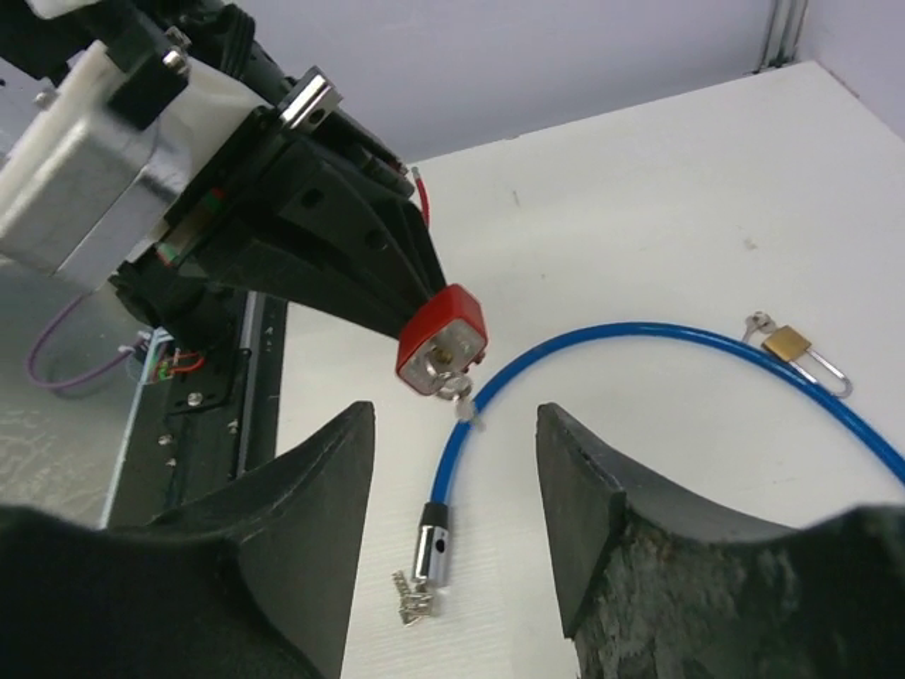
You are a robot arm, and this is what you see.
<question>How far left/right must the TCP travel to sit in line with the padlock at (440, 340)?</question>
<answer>0.5 cm to the left</answer>
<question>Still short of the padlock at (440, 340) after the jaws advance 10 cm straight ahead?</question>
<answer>no</answer>
